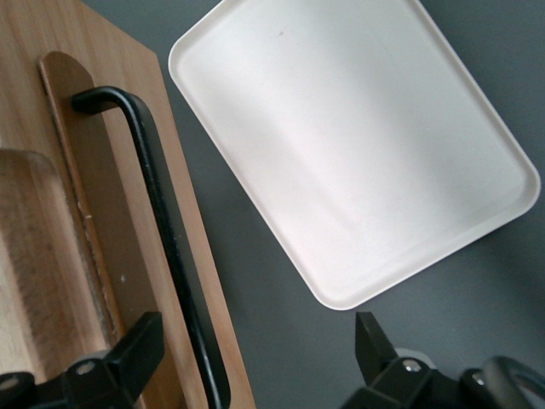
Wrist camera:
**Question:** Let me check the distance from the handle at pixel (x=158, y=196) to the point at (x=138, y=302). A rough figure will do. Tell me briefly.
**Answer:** Best guess: 2 inches.

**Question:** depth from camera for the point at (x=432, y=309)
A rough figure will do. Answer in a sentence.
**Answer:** The depth is 15 inches.

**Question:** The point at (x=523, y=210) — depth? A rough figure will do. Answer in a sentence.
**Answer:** The point at (x=523, y=210) sits about 14 inches away.

